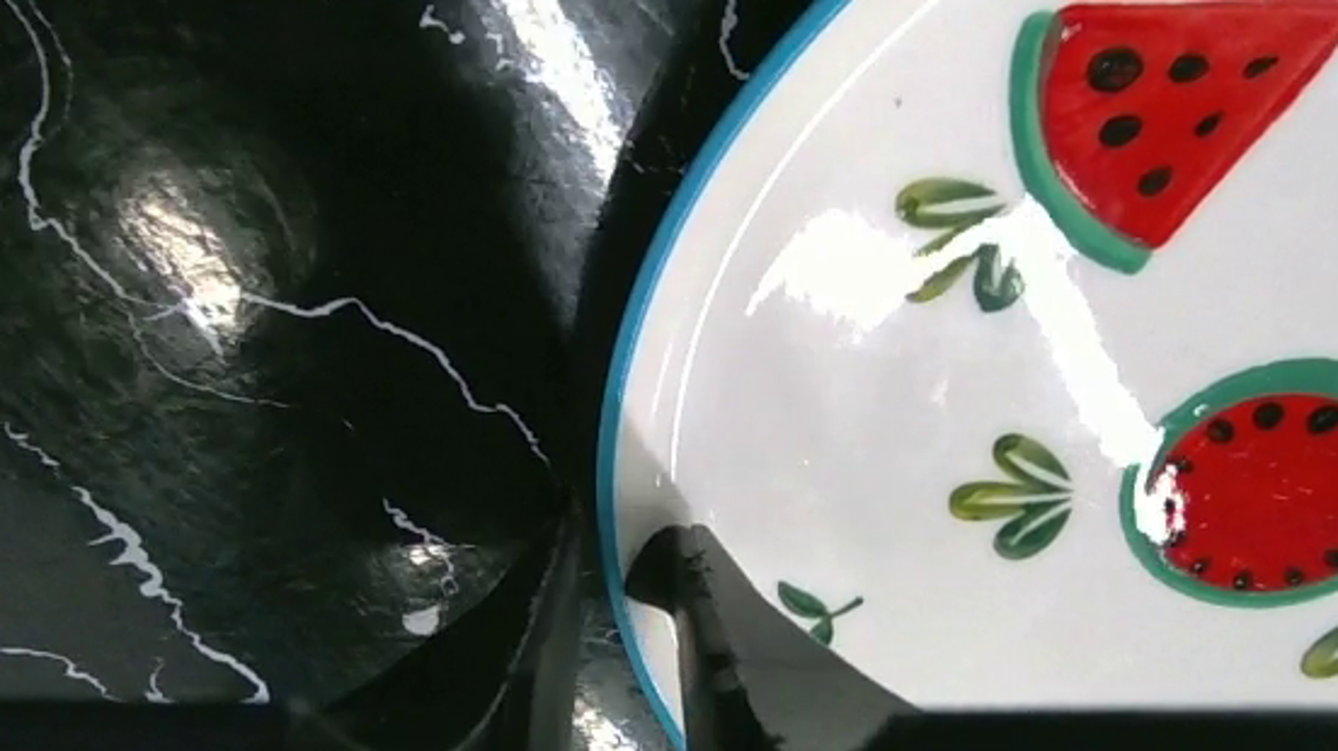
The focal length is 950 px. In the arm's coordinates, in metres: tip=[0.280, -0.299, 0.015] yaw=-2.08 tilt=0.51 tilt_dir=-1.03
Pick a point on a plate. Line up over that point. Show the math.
Plate: at (1016, 350)
Spot straight below the gripper: (633, 543)
Gap right in the picture ≈ 0.055 m
Gap up in the picture ≈ 0.032 m
Picture right, in the arm's axes = (cos(yaw), sin(yaw)) = (cos(-2.08), sin(-2.08)) = (-0.487, -0.873)
Picture up, in the arm's axes = (-sin(yaw), cos(yaw)) = (0.873, -0.487)
Move = gap right × picture right + gap up × picture up = 0.055 × (-0.487, -0.873) + 0.032 × (0.873, -0.487) = (0.001, -0.064) m
New position = tip + move = (0.280, -0.299) + (0.001, -0.064) = (0.281, -0.363) m
Length of the move = √(0.001² + (-0.064)²) = 0.064 m
Lined up before the move (within 0.02 m)? 0.064 ≥ 0.02, so no
